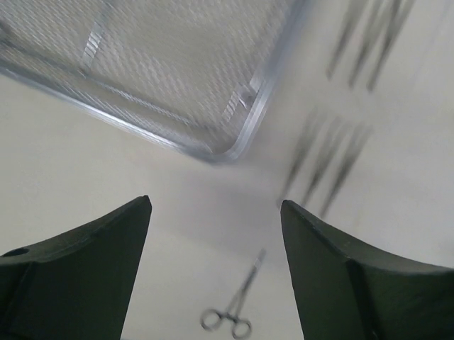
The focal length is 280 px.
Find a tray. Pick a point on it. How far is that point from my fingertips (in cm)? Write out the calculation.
Where the fingertips would meet: pixel (214, 204), depth ≈ 14.9 cm
Tray: pixel (180, 72), depth ≈ 28.4 cm
Forward = object depth - fingertip depth = 28.4 - 14.9 = 13.5 cm
Right of the fingertips ≈ -4.1 cm
Down from the fingertips ≈ -12.0 cm
Straight-line distance = √(forward² + right² + down²) = √(13.5² + (-4.1)² + (-12.0)²) = 18.5 cm
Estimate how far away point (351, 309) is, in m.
0.07
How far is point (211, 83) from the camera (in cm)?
28.8
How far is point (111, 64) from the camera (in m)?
0.28
